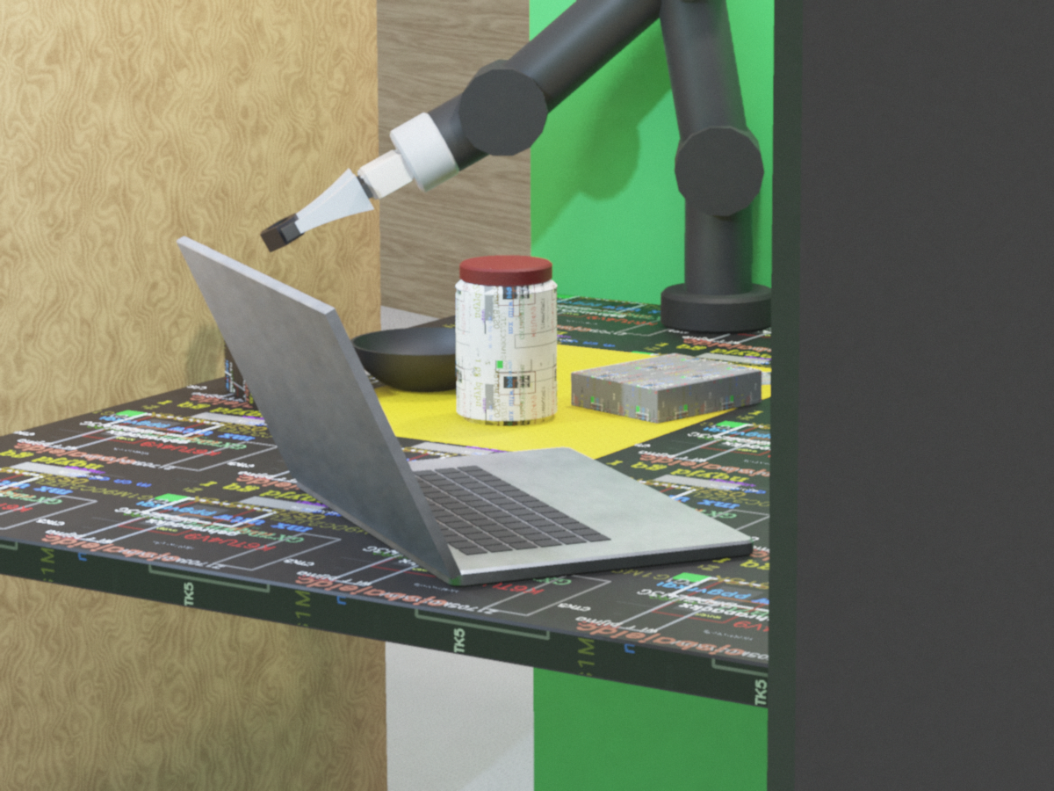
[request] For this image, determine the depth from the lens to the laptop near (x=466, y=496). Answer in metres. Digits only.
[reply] 2.56
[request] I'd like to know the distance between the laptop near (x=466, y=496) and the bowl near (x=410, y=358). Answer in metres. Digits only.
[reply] 0.43
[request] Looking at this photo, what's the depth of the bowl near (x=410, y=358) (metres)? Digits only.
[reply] 2.97
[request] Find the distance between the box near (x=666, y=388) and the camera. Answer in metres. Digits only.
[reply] 2.88
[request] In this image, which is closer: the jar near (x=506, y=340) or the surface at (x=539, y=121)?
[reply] jar near (x=506, y=340)
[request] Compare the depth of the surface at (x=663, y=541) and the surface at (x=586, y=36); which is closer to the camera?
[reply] surface at (x=663, y=541)
